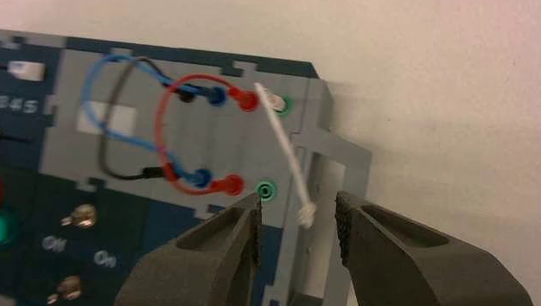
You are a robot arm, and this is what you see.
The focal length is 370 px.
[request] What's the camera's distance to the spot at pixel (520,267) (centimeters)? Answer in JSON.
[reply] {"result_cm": 27.3}
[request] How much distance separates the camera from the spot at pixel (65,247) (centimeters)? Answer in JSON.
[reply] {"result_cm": 28.0}
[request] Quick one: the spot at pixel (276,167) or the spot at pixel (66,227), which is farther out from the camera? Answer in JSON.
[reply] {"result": "spot at pixel (66,227)"}
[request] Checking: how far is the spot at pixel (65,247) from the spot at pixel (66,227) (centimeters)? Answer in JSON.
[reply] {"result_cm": 1.5}
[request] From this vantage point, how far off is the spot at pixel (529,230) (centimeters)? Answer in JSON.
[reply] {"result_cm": 27.3}
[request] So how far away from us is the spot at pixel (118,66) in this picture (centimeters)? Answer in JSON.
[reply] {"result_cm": 27.4}
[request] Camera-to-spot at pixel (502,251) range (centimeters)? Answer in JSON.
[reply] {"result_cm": 27.7}
